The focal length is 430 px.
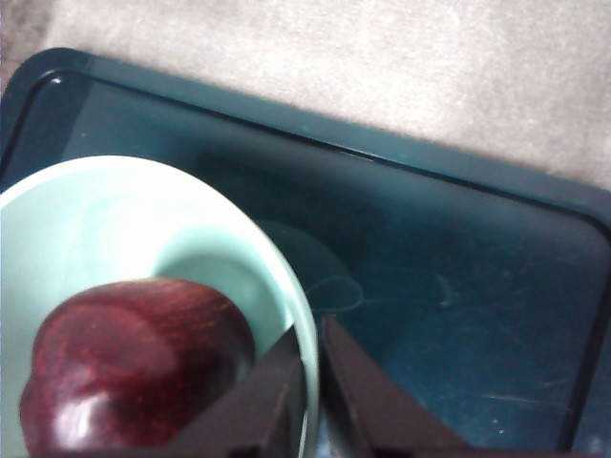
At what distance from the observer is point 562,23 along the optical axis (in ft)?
0.525

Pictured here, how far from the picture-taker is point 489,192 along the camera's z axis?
6.00 inches

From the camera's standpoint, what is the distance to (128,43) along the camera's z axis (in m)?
0.193

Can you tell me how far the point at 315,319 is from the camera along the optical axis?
159 mm

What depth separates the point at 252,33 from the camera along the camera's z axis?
0.183 metres

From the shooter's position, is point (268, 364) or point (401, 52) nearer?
point (268, 364)

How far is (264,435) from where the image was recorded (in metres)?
0.069

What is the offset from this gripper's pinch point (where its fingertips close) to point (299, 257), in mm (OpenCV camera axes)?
(-6, -18, 40)

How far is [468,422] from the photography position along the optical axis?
0.144 meters

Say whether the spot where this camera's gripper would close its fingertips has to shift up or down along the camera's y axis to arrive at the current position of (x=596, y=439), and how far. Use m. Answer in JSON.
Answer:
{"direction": "down", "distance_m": 0.037}

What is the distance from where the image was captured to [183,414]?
0.107 m

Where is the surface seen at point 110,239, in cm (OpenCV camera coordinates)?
(-6.5, 0.4, 13.9)

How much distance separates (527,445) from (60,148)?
21.4 cm

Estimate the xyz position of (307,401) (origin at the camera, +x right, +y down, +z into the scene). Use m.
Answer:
(-0.001, 0.038, 0.095)

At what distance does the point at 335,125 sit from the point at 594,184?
0.093 metres

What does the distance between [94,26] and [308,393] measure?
19.3 centimetres

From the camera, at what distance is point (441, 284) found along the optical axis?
0.498 ft

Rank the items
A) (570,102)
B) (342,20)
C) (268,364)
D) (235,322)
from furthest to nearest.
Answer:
(342,20) > (570,102) > (235,322) > (268,364)

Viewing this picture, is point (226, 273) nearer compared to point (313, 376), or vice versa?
point (313, 376)

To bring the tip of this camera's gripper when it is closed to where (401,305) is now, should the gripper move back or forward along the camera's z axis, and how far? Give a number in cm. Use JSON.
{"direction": "forward", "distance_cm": 3.0}

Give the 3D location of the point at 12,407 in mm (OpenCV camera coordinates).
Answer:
(-94, 56, 134)

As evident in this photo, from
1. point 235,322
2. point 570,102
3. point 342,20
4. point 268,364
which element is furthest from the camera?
point 342,20

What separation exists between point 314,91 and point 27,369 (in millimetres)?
142

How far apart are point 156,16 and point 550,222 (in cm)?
18.3

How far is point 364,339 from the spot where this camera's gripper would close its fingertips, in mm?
37

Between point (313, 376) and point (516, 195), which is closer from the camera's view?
point (313, 376)

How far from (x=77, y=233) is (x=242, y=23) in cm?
11.1
